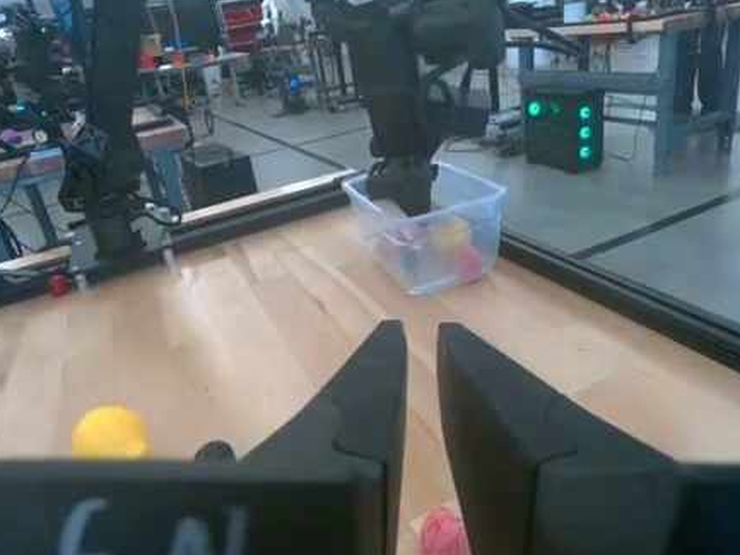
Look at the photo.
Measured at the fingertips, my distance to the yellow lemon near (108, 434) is 33 centimeters.
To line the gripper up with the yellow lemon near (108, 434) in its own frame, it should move 19 centimeters to the left and 18 centimeters down.
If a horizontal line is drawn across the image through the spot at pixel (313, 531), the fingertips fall above it.
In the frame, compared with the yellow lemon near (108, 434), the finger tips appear higher.
